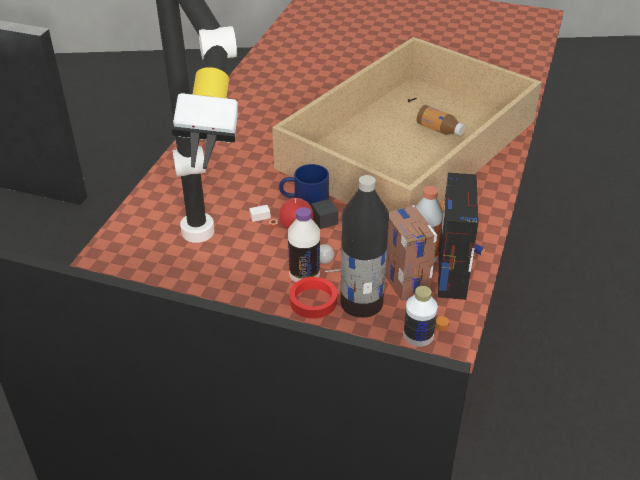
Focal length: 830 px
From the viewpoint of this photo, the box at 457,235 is 1.61 meters away.
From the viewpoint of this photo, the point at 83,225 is 3.09 meters away.
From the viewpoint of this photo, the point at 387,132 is 2.18 meters away.
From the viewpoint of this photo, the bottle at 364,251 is 1.56 meters away.
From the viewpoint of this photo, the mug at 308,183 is 1.98 meters away.
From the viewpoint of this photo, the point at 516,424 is 2.40 meters away.
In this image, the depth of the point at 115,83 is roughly 3.89 meters.
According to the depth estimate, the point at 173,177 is 2.04 meters from the camera.
